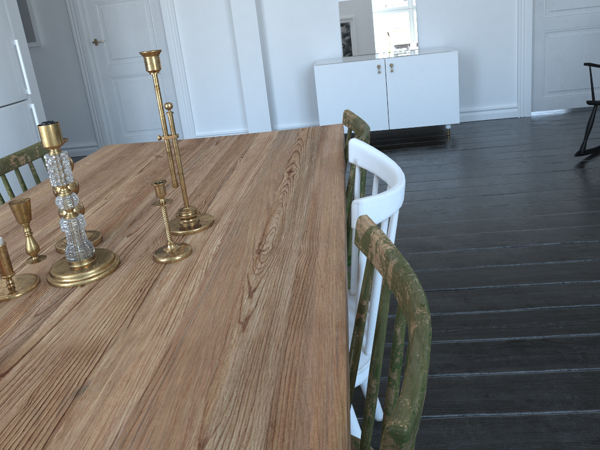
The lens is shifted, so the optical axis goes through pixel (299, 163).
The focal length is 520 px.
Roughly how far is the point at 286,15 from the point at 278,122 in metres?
1.03

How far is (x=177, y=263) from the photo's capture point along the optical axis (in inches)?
40.4

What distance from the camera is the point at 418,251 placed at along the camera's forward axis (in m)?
2.51

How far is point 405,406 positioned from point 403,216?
99.8 inches

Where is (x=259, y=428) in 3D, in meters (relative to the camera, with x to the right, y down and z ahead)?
(-0.05, 0.30, 0.58)

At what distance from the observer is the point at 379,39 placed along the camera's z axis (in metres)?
4.79

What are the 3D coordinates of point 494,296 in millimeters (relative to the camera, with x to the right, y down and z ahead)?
(780, 533, 2065)

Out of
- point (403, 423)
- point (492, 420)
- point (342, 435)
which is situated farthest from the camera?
point (492, 420)

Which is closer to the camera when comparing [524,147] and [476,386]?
[476,386]

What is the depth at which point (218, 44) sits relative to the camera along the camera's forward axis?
496cm

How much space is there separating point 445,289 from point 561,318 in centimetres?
44

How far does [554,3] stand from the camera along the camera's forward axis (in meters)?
4.67

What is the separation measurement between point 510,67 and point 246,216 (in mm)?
4271

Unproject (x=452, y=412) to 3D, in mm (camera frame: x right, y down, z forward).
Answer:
(444, 727, 1506)

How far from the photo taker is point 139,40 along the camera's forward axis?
5.06 metres

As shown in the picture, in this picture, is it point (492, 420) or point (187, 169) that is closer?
point (492, 420)

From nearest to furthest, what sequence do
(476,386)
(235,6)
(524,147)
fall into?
(476,386) < (524,147) < (235,6)

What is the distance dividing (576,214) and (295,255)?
2255 millimetres

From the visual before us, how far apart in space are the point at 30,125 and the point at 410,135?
3.08m

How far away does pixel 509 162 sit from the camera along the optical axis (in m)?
3.66

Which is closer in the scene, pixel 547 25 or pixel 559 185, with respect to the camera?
pixel 559 185

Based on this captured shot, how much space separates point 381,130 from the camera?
5007mm

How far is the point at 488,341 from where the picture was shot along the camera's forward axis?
1.80 m
